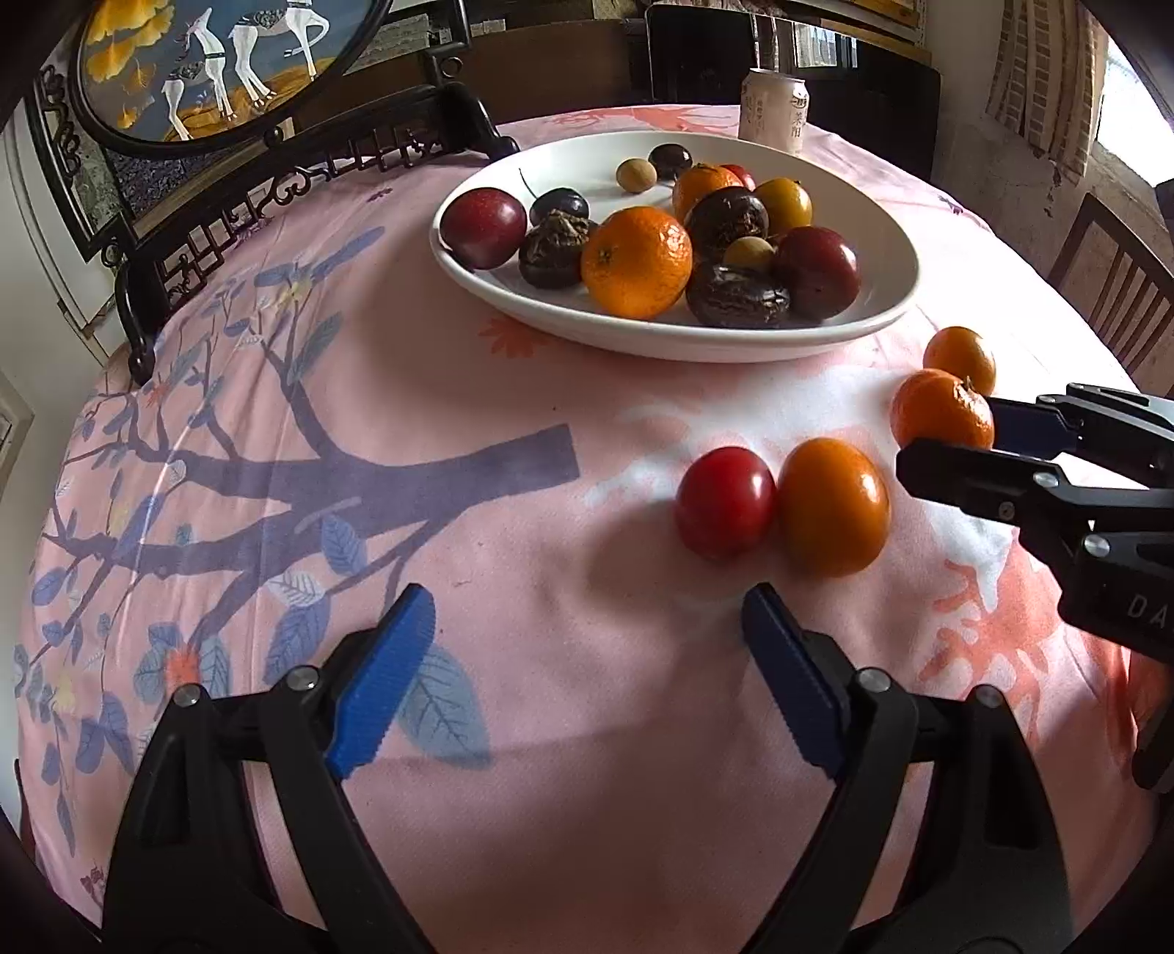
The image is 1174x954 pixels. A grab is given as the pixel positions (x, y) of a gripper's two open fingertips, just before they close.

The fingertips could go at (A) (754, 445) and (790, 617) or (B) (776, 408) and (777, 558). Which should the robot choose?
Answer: A

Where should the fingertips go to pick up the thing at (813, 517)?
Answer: [[767, 604], [775, 439]]

